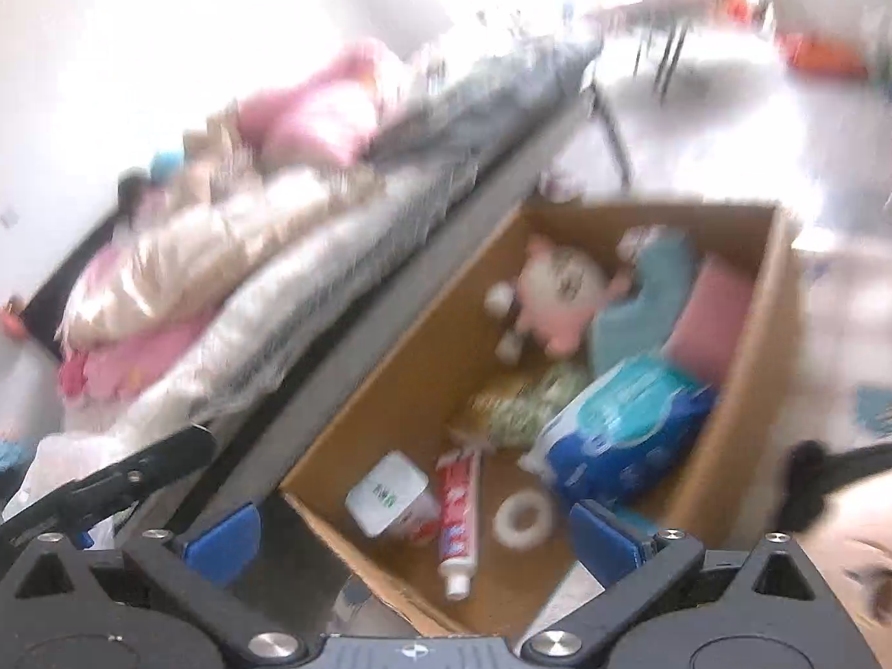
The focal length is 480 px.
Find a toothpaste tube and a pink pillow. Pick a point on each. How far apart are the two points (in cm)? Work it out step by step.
Toothpaste tube: at (457, 518), depth ≈ 37.6 cm
Pink pillow: at (717, 309), depth ≈ 30.5 cm
Gap in the image plane ≈ 25.0 cm
Depth gap = 37.6 − 30.5 = 7.1 cm
Total distance = √(gap in the image plane² + depth gap²) = √(25.0² + 7.1²) = 26.0 cm
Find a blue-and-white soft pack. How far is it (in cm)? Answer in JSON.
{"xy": [621, 427], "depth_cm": 30.0}
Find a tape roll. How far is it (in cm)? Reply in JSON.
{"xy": [517, 520], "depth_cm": 36.0}
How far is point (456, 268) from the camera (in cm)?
98.8
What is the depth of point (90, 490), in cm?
16.6
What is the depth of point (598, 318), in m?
0.393
